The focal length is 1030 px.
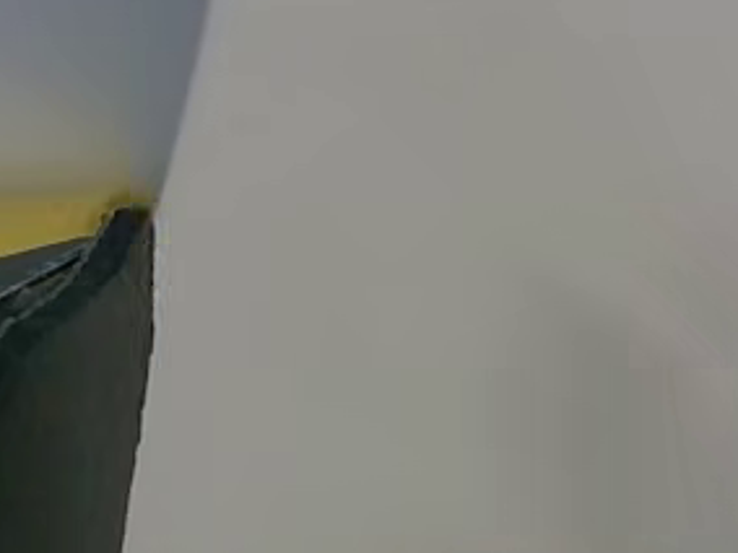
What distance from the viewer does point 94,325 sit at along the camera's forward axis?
0.080 meters

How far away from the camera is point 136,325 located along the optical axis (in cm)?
9.3

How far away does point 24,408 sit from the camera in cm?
6.7

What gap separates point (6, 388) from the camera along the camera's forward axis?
0.213ft

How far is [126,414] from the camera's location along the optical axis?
3.44 inches
